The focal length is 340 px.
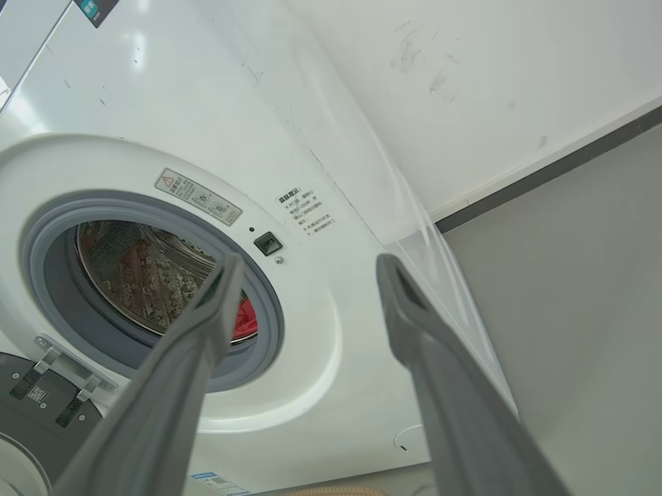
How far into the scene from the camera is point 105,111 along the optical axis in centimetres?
25.3

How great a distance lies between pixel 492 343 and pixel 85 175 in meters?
0.687

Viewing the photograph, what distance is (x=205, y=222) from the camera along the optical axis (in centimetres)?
33.0

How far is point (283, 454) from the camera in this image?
561mm

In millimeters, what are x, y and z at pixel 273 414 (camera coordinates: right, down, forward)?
(-88, 253, 509)

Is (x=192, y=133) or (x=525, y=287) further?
(x=525, y=287)

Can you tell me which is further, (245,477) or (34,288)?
(245,477)

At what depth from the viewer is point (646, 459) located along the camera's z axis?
42.2 cm

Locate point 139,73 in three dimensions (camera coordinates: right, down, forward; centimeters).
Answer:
(-14.1, -13.0, 23.6)

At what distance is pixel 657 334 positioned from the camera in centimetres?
51.4

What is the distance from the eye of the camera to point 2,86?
0.807ft

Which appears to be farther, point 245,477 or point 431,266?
point 245,477

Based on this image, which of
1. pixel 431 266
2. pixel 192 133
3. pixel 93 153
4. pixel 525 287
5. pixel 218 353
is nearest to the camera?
pixel 218 353

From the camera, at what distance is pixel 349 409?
1.527 feet

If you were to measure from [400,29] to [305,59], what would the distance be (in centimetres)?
38.2

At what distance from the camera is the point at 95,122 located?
0.258 meters

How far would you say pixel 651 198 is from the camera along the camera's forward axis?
67.8 centimetres

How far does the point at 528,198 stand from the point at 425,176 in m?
0.258

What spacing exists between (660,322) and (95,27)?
771mm

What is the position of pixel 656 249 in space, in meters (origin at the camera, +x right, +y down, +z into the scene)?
(0.559, 0.002, 0.603)

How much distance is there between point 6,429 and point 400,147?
35.45 inches

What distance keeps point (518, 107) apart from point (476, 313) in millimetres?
473

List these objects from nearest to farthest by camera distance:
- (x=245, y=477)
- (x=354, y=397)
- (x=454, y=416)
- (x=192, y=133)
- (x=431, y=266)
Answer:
(x=454, y=416) < (x=192, y=133) < (x=354, y=397) < (x=431, y=266) < (x=245, y=477)
